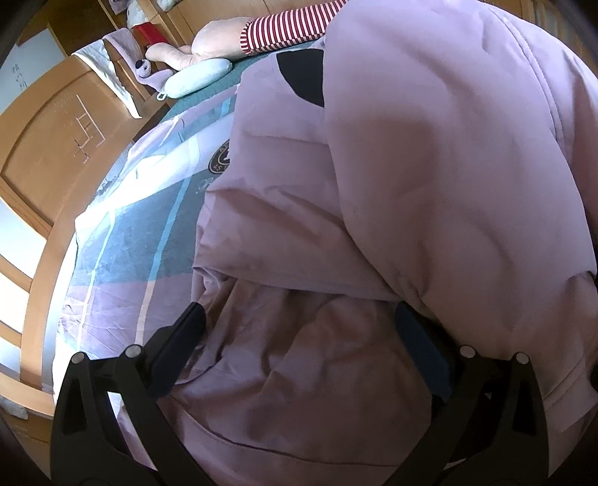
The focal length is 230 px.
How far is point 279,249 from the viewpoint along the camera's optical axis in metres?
0.118

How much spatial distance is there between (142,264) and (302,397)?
0.802 feet

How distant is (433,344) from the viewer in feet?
0.216

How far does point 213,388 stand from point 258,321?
4.3cm

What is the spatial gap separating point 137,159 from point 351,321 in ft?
2.061

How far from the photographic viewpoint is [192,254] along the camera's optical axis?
8.07 inches

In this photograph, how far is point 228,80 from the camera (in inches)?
22.42

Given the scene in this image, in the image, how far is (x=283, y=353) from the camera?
9.6 cm

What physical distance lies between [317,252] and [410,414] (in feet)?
0.289

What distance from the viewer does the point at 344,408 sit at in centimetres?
7.3

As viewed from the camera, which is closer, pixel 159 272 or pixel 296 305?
pixel 296 305

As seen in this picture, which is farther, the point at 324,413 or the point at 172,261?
the point at 172,261

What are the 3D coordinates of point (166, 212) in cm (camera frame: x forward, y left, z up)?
(26.5, 17.4, 3.7)

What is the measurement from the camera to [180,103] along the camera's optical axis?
25.33 inches

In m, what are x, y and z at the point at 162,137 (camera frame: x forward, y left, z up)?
(0.475, 0.354, 0.267)

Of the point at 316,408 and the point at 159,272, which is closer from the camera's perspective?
the point at 316,408

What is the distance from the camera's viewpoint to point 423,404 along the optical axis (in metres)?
0.066
